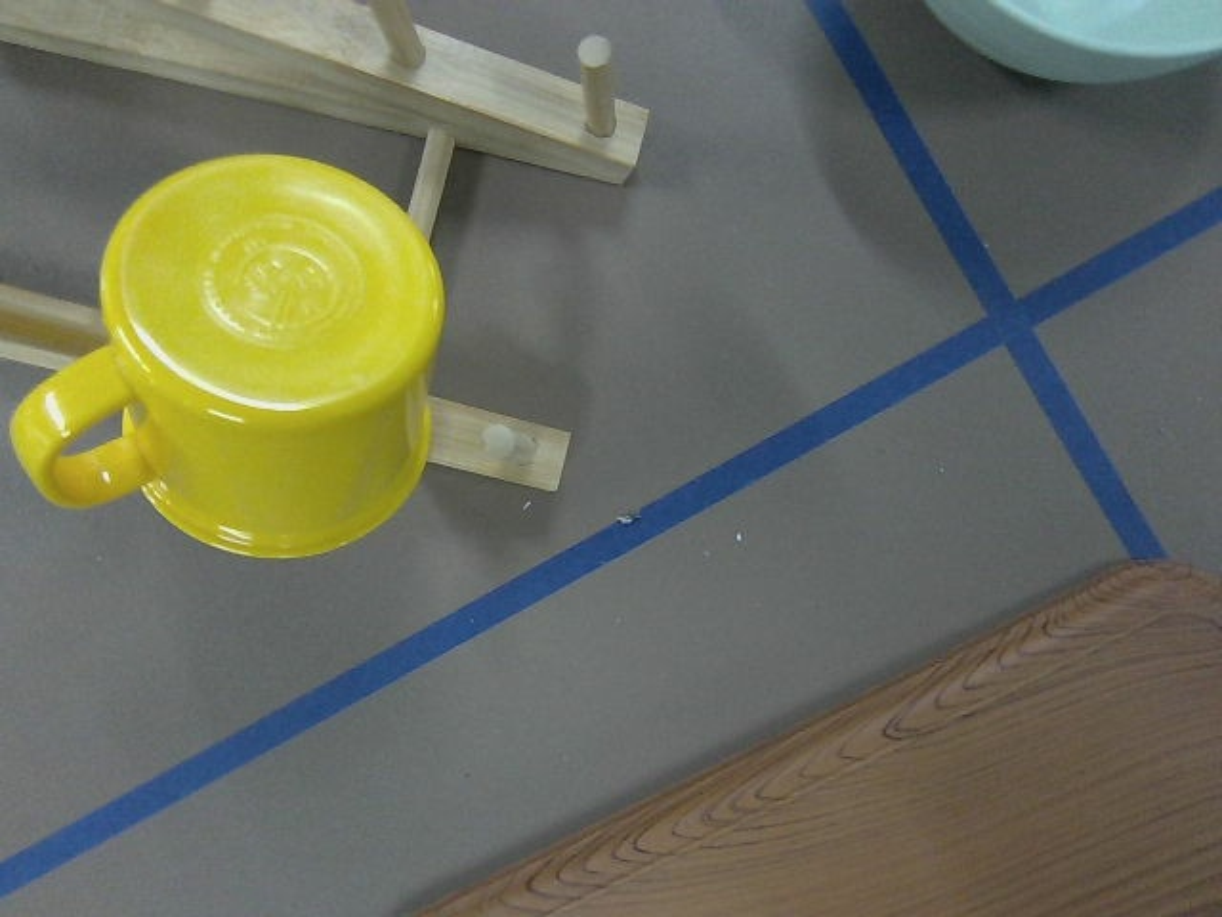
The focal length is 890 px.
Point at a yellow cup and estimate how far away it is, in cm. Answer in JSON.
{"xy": [273, 304], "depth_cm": 17.5}
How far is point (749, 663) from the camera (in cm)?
27.4
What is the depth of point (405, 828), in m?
0.273
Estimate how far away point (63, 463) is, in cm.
18.9
